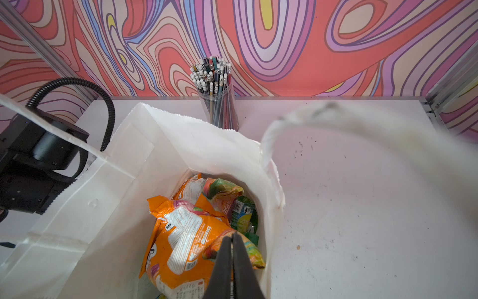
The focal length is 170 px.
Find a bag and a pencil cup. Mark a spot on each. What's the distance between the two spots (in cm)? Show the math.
Bag: at (78, 257), depth ≈ 15.8 cm
Pencil cup: at (218, 104), depth ≈ 39.2 cm
Offset across the image ≈ 22.5 cm
Depth offset = 39.2 - 15.8 = 23.4 cm
Total distance = √(offset across the image² + depth offset²) = √(22.5² + 23.4²) = 32.5 cm
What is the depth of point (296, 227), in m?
0.337
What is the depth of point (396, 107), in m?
0.442
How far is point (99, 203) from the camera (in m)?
0.166
